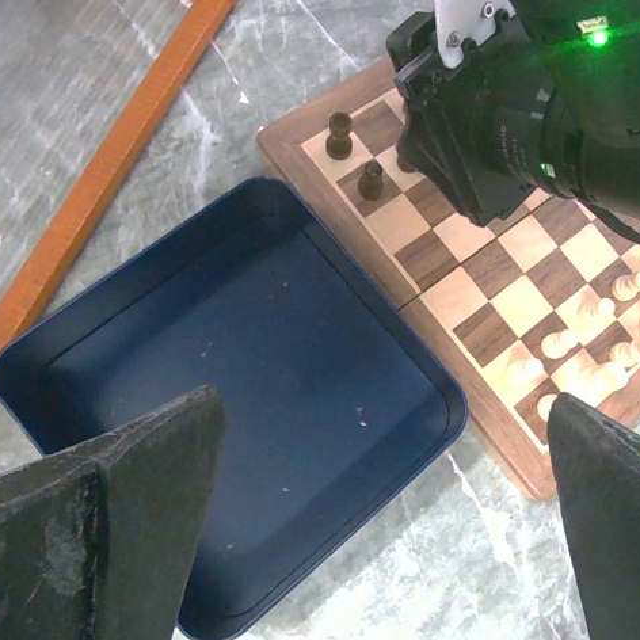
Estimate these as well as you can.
- What is the projected distance from the fingertips to the blue tray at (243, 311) along the approach direction?
- That'd be 158 millimeters.
- Fingertips to the board at (487, 288), what's the distance?
- Around 230 millimeters, I'd say.
- Check the distance from my fingertips to the dark brown pawn at (339, 143).
- 252 millimeters away.
- Is the blue tray left or right of the gripper, and by how much?
- About 98 millimeters left, I think.
